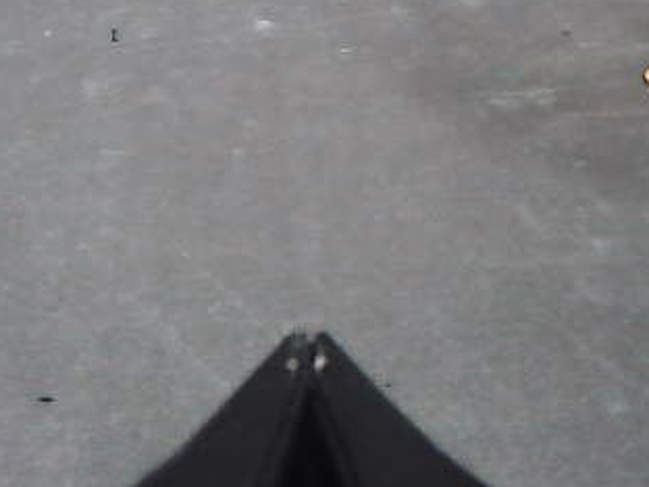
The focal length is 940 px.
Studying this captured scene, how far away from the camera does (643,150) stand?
15.72 inches

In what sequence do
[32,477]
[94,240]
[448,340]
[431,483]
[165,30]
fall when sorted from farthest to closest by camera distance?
[165,30] > [94,240] > [448,340] > [32,477] > [431,483]

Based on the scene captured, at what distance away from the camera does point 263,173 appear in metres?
0.375

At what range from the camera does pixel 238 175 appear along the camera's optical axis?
373 mm

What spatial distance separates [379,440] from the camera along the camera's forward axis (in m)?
0.099

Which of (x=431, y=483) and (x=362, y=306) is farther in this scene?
(x=362, y=306)

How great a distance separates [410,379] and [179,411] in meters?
0.070

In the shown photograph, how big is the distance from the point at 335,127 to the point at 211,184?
68 millimetres

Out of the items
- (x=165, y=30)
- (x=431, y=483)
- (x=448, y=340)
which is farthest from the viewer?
(x=165, y=30)

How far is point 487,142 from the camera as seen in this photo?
401mm

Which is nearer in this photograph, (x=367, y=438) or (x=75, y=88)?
(x=367, y=438)

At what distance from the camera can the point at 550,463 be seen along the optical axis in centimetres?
26.9

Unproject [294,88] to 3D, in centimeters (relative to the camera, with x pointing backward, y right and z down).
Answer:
(-43.2, -1.4, -7.2)

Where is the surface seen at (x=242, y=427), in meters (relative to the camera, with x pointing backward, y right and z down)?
(-0.102, -0.009, 0.020)

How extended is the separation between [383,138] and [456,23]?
0.128 metres

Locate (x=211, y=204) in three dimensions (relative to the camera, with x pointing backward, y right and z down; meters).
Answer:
(-0.357, -0.043, -0.015)

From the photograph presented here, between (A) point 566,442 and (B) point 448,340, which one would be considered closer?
(A) point 566,442

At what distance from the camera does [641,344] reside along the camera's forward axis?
306 mm

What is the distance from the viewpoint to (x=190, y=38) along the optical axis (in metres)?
0.470

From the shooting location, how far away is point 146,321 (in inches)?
12.04

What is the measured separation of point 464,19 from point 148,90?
0.179 metres

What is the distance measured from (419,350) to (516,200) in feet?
0.312

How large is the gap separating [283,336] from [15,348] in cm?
8.3
